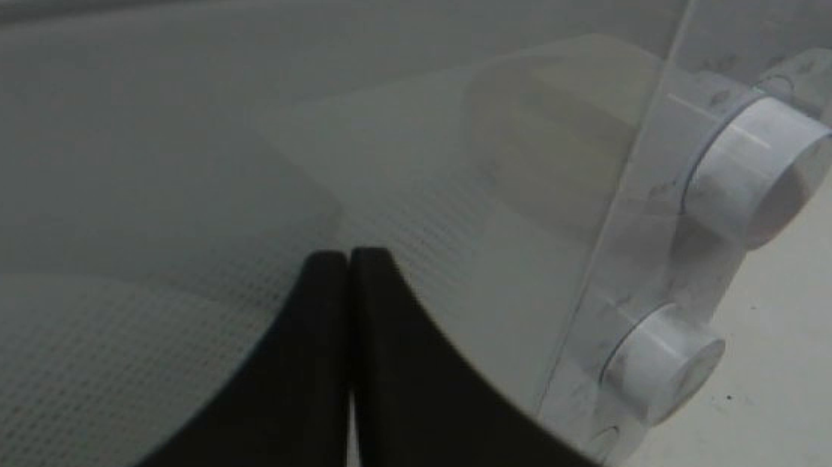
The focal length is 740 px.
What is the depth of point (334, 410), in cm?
7.7
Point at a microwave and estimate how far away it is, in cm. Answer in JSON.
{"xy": [520, 65], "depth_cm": 12.5}
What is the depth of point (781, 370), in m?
0.384
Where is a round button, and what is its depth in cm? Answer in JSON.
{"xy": [667, 358], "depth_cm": 20.3}
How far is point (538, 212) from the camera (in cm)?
15.2
